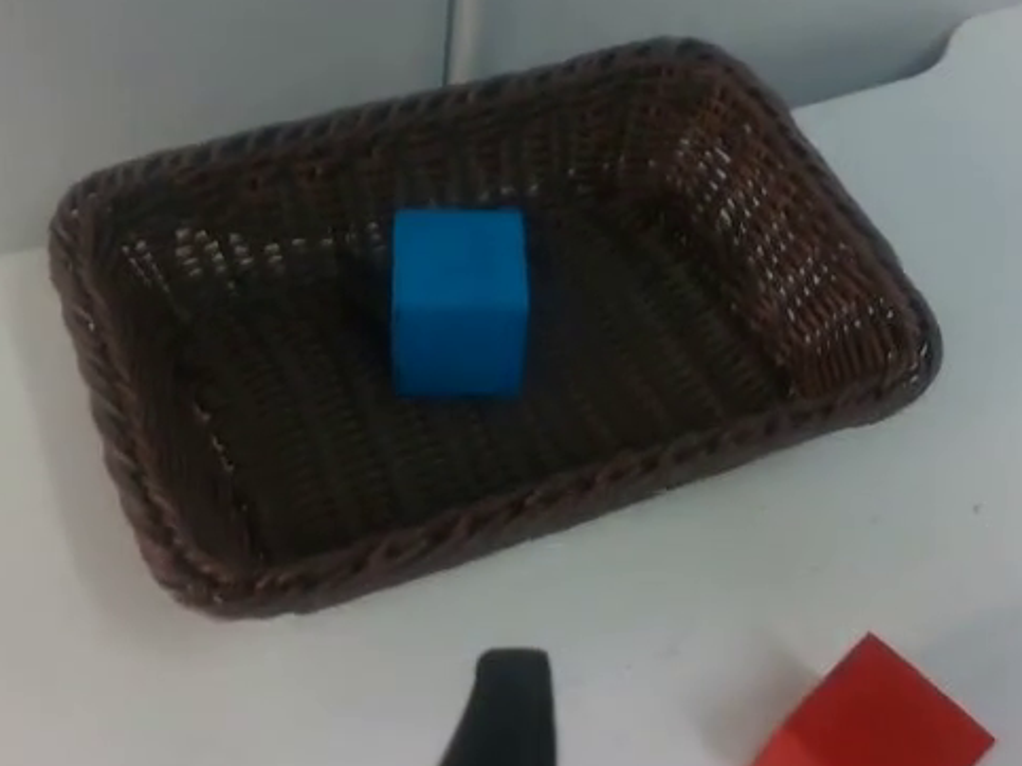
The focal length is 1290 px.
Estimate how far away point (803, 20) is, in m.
0.625
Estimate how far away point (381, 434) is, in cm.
49.3
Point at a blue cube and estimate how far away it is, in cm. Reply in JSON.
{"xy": [460, 274], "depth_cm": 46.7}
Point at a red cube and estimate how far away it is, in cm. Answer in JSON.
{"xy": [866, 760], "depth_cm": 40.1}
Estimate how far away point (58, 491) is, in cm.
48.7
